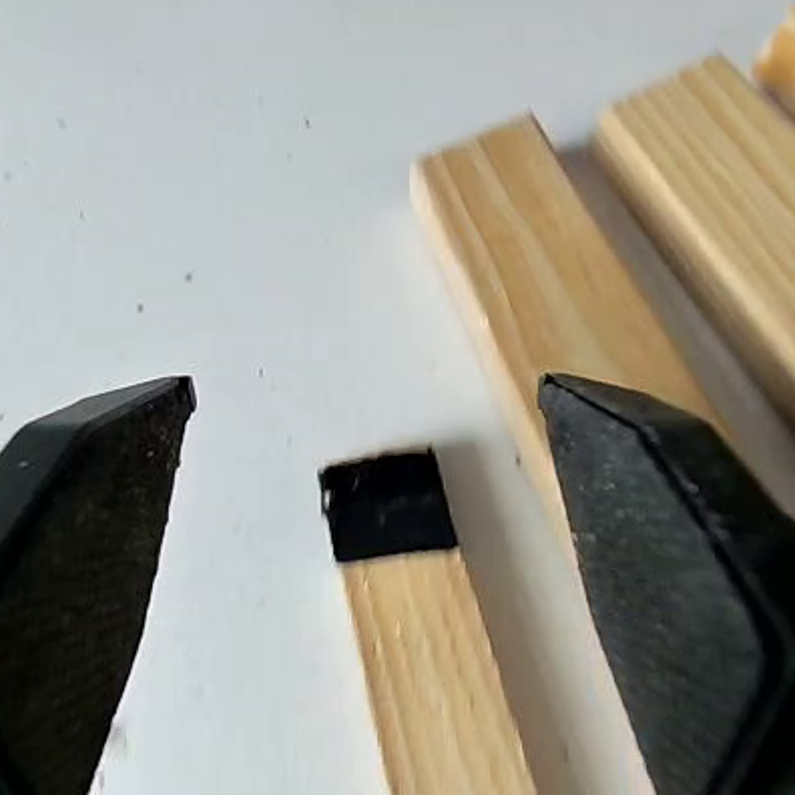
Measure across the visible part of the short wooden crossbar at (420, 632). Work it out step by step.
Physical size ≈ 2.5 cm
Edges: (361, 648), (480, 618)
Size in pixels = √((480 − 361)² + (648 − 618)²) = 123 px
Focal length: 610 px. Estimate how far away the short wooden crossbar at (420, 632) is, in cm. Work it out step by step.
Distance = focal length × physical size / size in pixels = 610 × 2.5 / 123 = 12.4 cm
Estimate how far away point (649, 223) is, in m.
0.167
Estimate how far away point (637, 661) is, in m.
0.070
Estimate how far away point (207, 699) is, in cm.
12.4
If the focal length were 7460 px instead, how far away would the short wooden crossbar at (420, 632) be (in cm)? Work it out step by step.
Distance = focal length × physical size / size in pixels = 7460 × 2.5 / 123 = 151.6 cm
